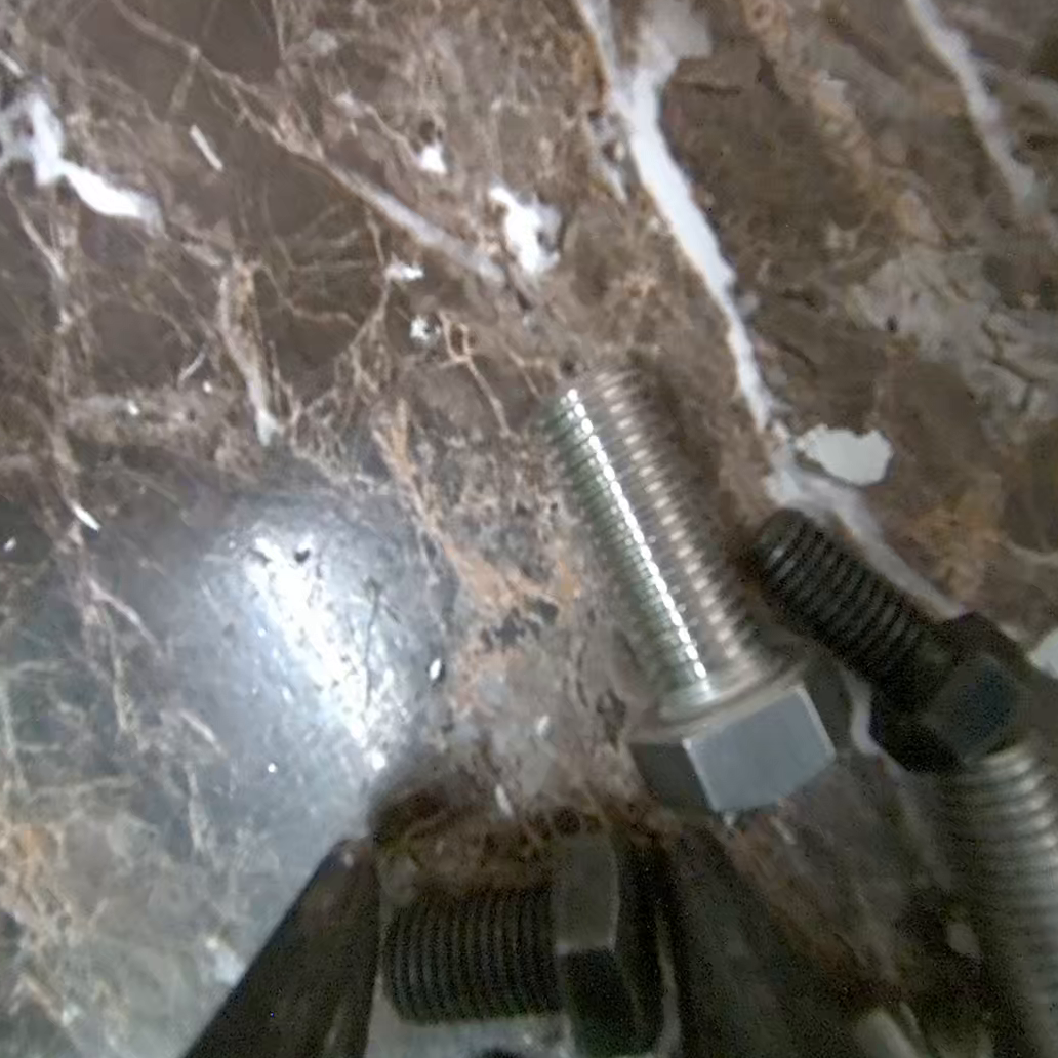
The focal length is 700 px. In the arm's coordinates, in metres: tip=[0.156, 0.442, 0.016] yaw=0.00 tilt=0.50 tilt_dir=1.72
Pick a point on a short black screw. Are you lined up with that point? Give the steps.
Short black screw: pixel (489, 945)
Going straight down, the gripper lands at: (518, 864)
Offset right in the image ≈ -0.004 m
Offset up in the image ≈ -0.007 m
Image right, in the arm's axes = (cos(yaw), sin(yaw)) = (cos(0.00), sin(0.00)) = (1.000, 0.000)
Image up, in the arm's axes = (-sin(yaw), cos(yaw)) = (0.000, 1.000)
Move = offset right × image right + offset up × image up = -0.004 × (1.000, 0.000) + (-0.007) × (0.000, 1.000) = (-0.004, -0.007) m
New position = tip + move = (0.156, 0.442) + (-0.004, -0.007) = (0.152, 0.435) m
Distance to move = √((-0.004)² + (-0.007)²) = 0.008 m
Lined up (within 0.02 m)? 0.008 < 0.02, so yes
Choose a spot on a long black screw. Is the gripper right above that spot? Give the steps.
Long black screw: pixel (870, 617)
Going straight down, the gripper lands at: (518, 864)
Offset right in the image ≈ 0.043 m
Offset up in the image ≈ 0.034 m
Image right, in the arm's axes = (cos(yaw), sin(yaw)) = (cos(0.00), sin(0.00)) = (1.000, 0.000)
Image up, in the arm's axes = (-sin(yaw), cos(yaw)) = (0.000, 1.000)
Move = offset right × image right + offset up × image up = 0.043 × (1.000, 0.000) + 0.034 × (0.000, 1.000) = (0.043, 0.034) m
New position = tip + move = (0.156, 0.442) + (0.043, 0.034) = (0.199, 0.476) m
Distance to move = √(0.043² + 0.034²) = 0.055 m
Lined up (within 0.02 m)? 0.055 ≥ 0.02, so no
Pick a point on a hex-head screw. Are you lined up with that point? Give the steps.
Hex-head screw: pixel (668, 574)
Going straight down, the gripper lands at: (518, 864)
Offset right in the image ≈ 0.019 m
Offset up in the image ≈ 0.039 m
Image right, in the arm's axes = (cos(yaw), sin(yaw)) = (cos(0.00), sin(0.00)) = (1.000, 0.000)
Image up, in the arm's axes = (-sin(yaw), cos(yaw)) = (0.000, 1.000)
Move = offset right × image right + offset up × image up = 0.019 × (1.000, 0.000) + 0.039 × (0.000, 1.000) = (0.019, 0.039) m
New position = tip + move = (0.156, 0.442) + (0.019, 0.039) = (0.175, 0.481) m
Distance to move = √(0.019² + 0.039²) = 0.043 m
Lined up (within 0.02 m)? 0.043 ≥ 0.02, so no
